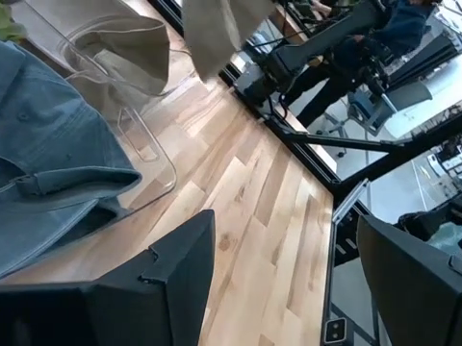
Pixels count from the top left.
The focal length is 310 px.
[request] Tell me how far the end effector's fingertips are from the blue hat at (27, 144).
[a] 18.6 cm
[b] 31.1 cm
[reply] b
